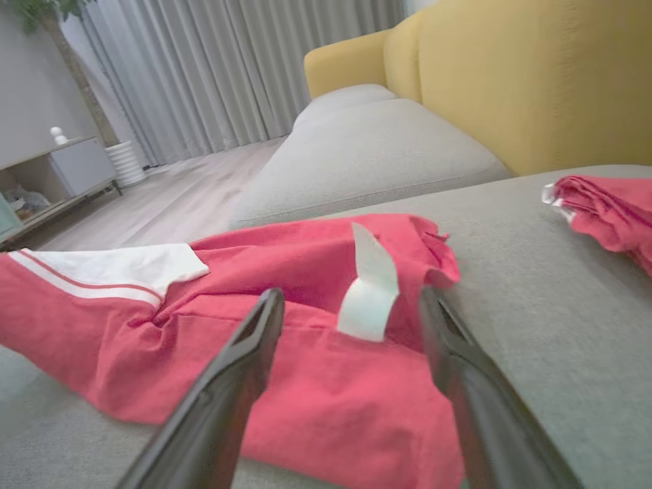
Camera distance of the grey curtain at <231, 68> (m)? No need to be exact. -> 3.4 m
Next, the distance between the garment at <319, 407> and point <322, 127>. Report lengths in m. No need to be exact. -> 1.1 m
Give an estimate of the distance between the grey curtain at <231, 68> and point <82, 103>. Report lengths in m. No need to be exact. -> 1.4 m
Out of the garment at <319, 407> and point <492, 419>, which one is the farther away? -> the garment at <319, 407>
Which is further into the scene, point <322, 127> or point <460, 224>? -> point <322, 127>
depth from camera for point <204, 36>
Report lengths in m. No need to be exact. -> 3.3 m
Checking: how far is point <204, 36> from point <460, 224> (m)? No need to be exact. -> 3.8 m
